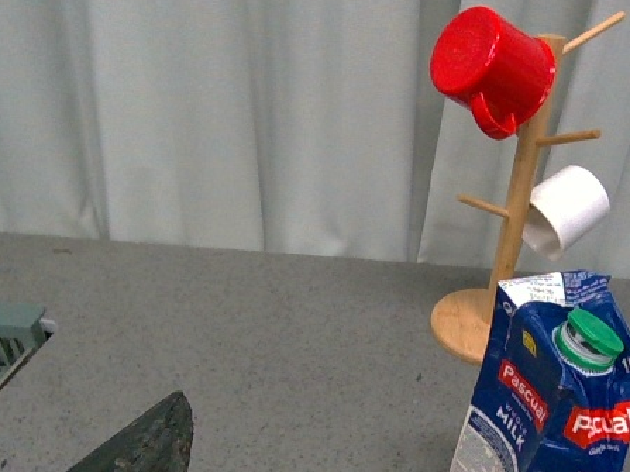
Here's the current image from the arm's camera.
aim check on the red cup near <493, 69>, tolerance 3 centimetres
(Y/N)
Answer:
N.
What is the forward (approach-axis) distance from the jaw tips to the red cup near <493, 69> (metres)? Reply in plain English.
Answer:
The along-axis distance from the fingertips to the red cup near <493, 69> works out to 0.350 metres.
